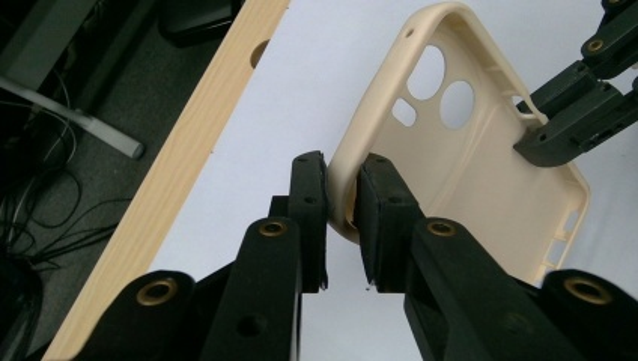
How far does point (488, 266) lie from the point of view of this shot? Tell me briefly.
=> Measured from the camera, point (488, 266) is 62 millimetres away.
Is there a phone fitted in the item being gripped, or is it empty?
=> It is empty
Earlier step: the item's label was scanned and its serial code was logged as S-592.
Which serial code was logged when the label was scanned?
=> S-592
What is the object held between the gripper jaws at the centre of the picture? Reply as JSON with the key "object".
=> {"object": "phone case"}
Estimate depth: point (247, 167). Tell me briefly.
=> Point (247, 167) appears at a camera distance of 356 millimetres.
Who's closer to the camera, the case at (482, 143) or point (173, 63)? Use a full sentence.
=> Looking at the case at (482, 143) and point (173, 63), the camera sits closer to the case at (482, 143).
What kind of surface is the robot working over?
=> It is working over a white tabletop with a light wooden edge.
